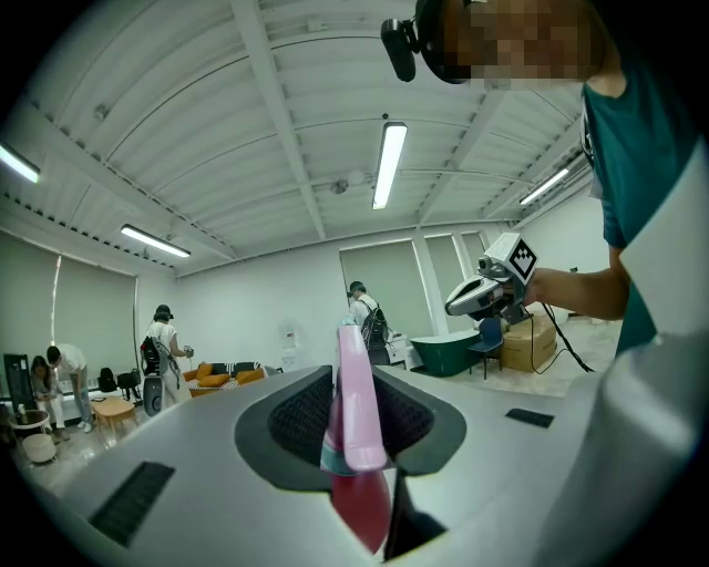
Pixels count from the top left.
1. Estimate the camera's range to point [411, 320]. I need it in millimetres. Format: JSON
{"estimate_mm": 3314}
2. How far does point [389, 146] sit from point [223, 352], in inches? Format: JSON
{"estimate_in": 181.8}
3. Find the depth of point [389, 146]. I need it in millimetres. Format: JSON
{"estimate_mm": 1270}
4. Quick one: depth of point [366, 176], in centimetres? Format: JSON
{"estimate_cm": 173.0}
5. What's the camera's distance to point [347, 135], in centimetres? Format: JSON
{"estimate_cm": 141.0}
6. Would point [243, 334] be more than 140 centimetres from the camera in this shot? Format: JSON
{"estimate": true}
